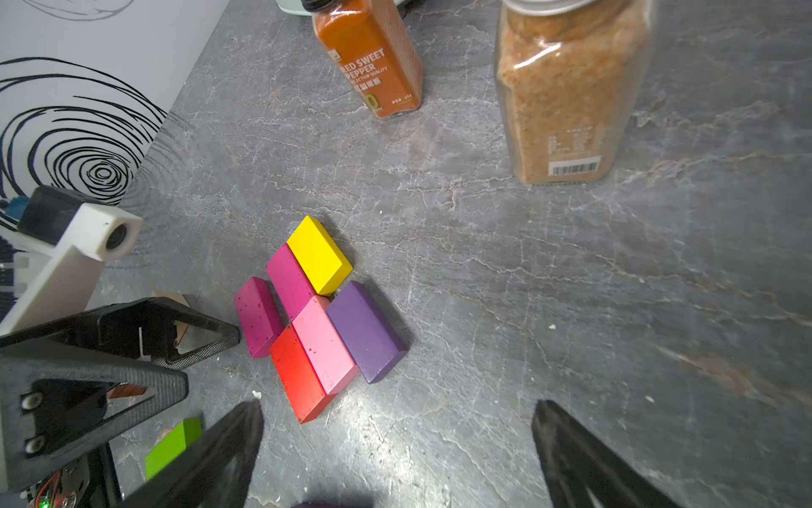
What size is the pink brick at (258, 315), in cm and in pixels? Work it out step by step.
Actual span ≈ 6.1 cm
Opposite edges: (247, 281), (269, 347)
Span in pixels = sqrt((269 - 247)^2 + (347 - 281)^2) = 70 px
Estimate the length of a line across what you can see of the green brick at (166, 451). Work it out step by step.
Actual span ≈ 6.4 cm
Opposite edges: (145, 471), (200, 420)
Span in pixels = sqrt((200 - 145)^2 + (471 - 420)^2) = 75 px
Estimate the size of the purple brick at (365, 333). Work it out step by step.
Actual span ≈ 6.1 cm
Opposite edges: (339, 293), (390, 370)
Span in pixels = sqrt((390 - 339)^2 + (370 - 293)^2) = 92 px
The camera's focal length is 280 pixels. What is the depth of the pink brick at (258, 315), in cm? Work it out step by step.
Depth = focal length * actual span / span in pixels = 280 * 6.1 / 70 = 24.4 cm
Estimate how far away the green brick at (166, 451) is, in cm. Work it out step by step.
Depth = focal length * actual span / span in pixels = 280 * 6.4 / 75 = 23.9 cm
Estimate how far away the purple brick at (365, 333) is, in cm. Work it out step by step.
Depth = focal length * actual span / span in pixels = 280 * 6.1 / 92 = 18.6 cm
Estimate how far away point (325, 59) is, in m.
0.308
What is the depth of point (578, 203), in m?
0.162
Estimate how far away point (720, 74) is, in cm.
14.6
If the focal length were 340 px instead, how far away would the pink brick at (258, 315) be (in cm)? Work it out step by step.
Depth = focal length * actual span / span in pixels = 340 * 6.1 / 70 = 29.6 cm
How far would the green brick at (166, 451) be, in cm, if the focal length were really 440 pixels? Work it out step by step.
Depth = focal length * actual span / span in pixels = 440 * 6.4 / 75 = 37.5 cm
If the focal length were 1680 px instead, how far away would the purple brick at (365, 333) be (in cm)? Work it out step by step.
Depth = focal length * actual span / span in pixels = 1680 * 6.1 / 92 = 111.4 cm
